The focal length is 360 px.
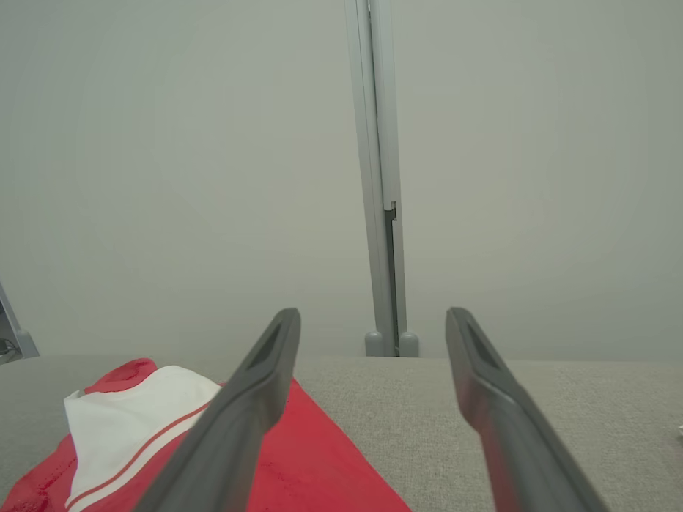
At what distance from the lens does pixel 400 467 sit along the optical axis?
23.7 centimetres

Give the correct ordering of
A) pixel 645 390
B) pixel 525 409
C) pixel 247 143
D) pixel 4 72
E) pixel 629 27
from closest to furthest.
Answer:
pixel 525 409 < pixel 645 390 < pixel 629 27 < pixel 247 143 < pixel 4 72

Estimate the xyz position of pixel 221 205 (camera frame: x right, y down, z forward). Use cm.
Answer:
(-23.2, -9.7, 73.0)

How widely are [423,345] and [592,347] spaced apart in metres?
0.31

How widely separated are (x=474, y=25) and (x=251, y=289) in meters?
0.61

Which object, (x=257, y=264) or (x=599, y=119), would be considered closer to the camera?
(x=599, y=119)

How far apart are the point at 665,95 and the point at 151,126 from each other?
85.1 centimetres

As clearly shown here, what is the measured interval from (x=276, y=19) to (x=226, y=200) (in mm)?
317

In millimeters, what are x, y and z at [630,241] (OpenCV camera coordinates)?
(468, -25, 551)

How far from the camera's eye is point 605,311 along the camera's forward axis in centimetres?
59.0

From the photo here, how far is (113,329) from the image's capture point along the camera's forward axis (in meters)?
0.90

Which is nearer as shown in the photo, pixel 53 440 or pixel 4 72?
pixel 53 440

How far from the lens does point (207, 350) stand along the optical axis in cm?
84.3

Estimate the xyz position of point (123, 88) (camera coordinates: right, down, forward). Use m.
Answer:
(-0.402, -0.309, 0.712)

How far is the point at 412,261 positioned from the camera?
663 millimetres

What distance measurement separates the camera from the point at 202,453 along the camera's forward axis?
0.204 ft

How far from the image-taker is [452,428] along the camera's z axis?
270 millimetres

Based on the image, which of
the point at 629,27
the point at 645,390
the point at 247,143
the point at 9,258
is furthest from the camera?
the point at 9,258

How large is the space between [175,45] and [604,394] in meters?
0.80

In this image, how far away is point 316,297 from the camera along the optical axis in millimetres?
737

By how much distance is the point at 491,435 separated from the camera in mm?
69

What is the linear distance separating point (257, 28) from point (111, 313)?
2.310 ft

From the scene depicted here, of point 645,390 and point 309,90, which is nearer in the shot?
point 645,390
